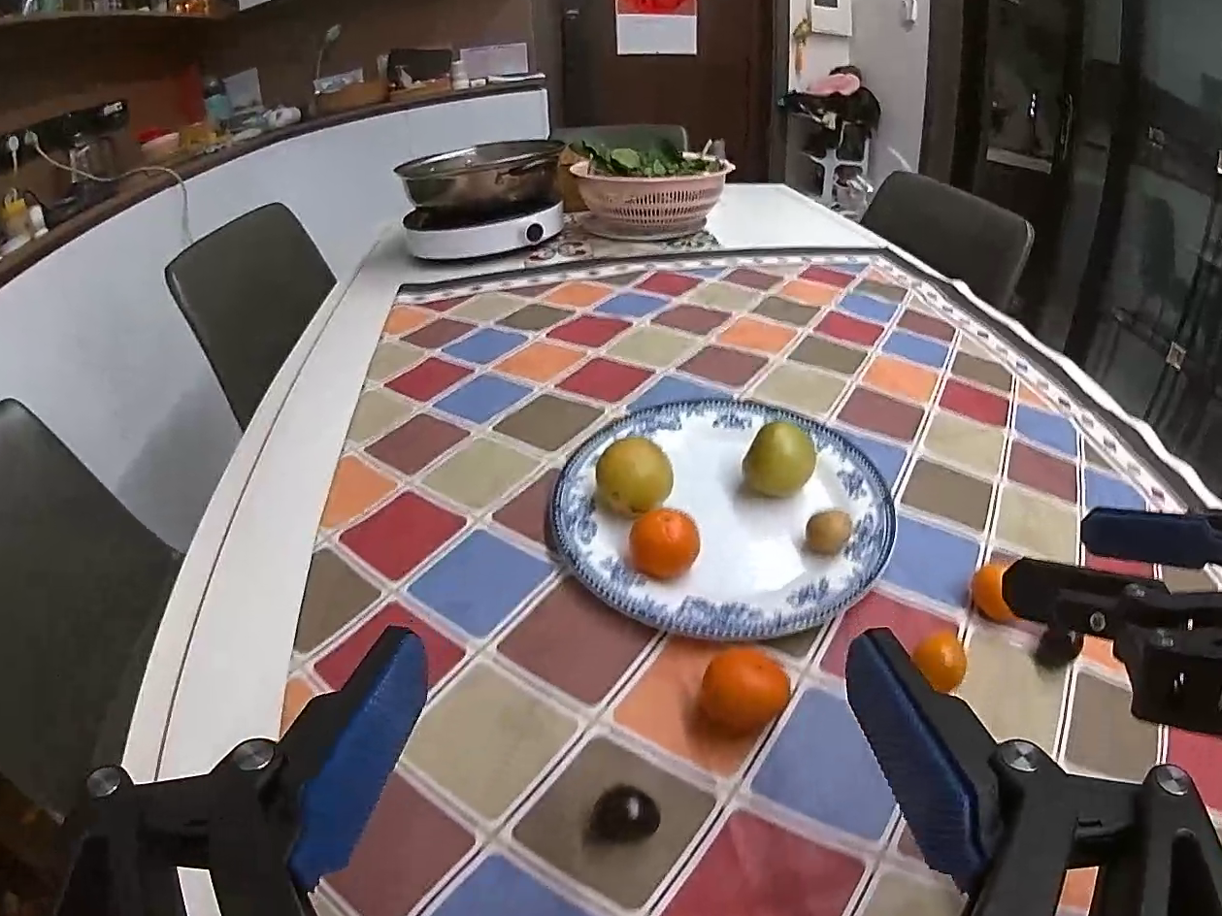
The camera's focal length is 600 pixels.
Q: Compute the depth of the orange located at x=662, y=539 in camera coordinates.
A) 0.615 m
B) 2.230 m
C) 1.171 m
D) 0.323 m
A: D
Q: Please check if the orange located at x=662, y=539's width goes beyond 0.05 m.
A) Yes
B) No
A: B
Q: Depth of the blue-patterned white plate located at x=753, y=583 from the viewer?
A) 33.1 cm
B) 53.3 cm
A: A
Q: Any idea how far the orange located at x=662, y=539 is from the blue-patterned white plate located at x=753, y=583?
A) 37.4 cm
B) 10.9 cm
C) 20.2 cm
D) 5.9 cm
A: D
